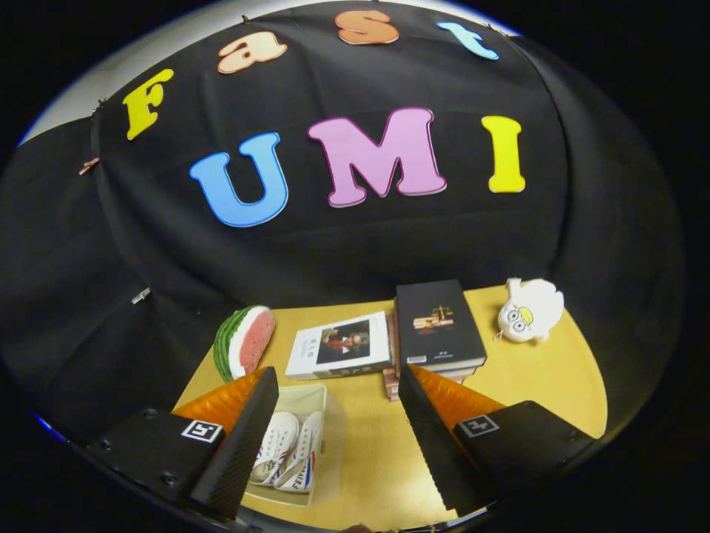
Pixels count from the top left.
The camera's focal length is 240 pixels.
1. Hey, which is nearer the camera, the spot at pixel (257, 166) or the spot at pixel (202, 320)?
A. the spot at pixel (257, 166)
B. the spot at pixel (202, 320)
A
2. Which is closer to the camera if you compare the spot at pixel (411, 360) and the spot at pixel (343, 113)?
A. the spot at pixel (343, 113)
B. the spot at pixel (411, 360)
B
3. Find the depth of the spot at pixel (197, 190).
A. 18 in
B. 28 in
B
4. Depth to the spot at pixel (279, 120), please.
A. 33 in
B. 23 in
B
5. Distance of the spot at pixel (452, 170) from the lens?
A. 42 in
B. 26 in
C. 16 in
B
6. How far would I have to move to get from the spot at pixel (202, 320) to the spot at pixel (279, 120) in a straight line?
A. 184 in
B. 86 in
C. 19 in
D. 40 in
D
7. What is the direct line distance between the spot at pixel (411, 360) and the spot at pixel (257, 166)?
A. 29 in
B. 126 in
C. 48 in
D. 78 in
A
